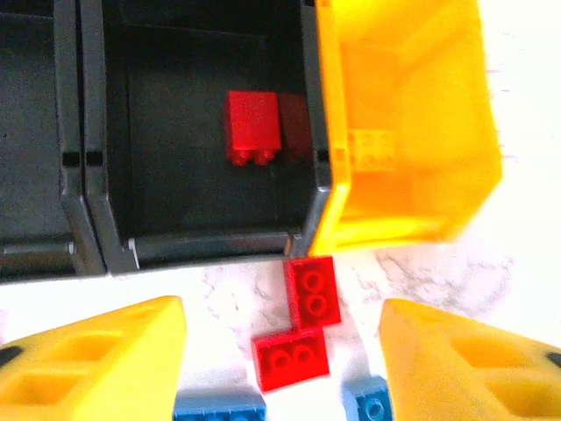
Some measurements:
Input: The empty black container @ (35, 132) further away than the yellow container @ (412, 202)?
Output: No
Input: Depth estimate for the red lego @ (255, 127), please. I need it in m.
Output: 0.222 m
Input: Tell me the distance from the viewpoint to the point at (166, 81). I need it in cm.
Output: 24.0 cm
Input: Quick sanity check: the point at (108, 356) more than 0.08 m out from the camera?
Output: No
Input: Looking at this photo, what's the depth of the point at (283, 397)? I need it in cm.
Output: 24.4 cm
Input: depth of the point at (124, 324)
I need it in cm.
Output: 7.4 cm
